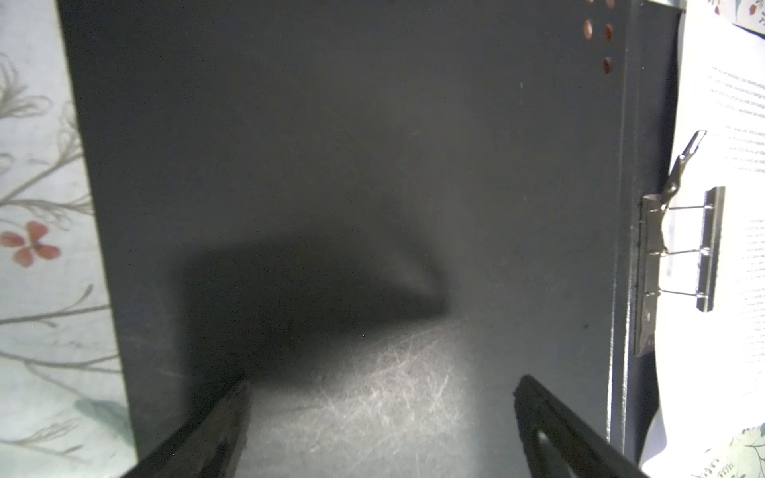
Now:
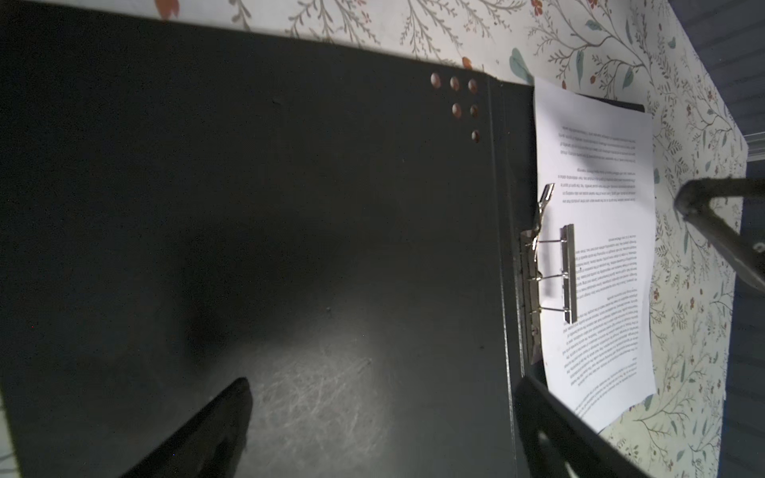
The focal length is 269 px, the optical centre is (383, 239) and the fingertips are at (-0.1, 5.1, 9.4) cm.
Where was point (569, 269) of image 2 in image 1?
[713, 243]
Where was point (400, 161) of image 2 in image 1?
[517, 84]
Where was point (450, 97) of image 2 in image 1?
[583, 10]
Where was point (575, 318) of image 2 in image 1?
[712, 306]
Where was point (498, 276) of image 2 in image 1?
[612, 247]
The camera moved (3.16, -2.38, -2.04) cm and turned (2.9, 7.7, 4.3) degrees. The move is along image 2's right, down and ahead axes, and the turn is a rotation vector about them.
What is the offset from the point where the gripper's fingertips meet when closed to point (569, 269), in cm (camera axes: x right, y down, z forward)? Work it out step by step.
Same point in image 1: (713, 243)
Lens distortion: small
With the camera's turn undone = (713, 243) rotated by (-2.9, -7.7, -4.3) degrees = (635, 235)
Parallax in x = 635 - 569 = 66 px
Pixels from centre = 635 - 383 = 252 px
Depth = (focal length * move right - pixels from centre * move ahead) / parallax = (269 * 3.16 - 252 * (-2.04)) / 66 = (850.04 - (-514.08)) / 66 = 1364.12 / 66 = 20.7 cm
Right of the camera = (x - centre x) * depth / focal length = (569 - 383) * 20.7 / 269 = 14.3 cm
Down from the camera = (y - centre y) * depth / focal length = (269 - 239) * 20.7 / 269 = 2.3 cm
From the fingertips = (right, down, depth) - fingertips = (14.3, 2.3, 20.7) - (-0.1, 5.1, 9.4) = (14.4, -2.8, 11.3) cm
Between the fingers? no
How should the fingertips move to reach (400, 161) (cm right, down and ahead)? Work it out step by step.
Same point in image 1: (517, 84)
Lens distortion: small
With the camera's turn undone = (517, 84) rotated by (-2.9, -7.7, -4.3) degrees = (461, 101)
Parallax in x = 461 - 400 = 61 px
Pixels from centre = 461 - 383 = 78 px
Depth = (focal length * move right - pixels from centre * move ahead) / parallax = (269 * 3.16 - 78 * (-2.04)) / 61 = (850.04 - (-159.12)) / 61 = 1009.16 / 61 = 16.5 cm
Right of the camera ≈ 1.0 cm
Down from the camera ≈ -4.5 cm
From the fingertips = (right, down, depth) - fingertips = (1.0, -4.5, 16.5) - (-0.1, 5.1, 9.4) = (1.1, -9.6, 7.1) cm
Between the fingers? no
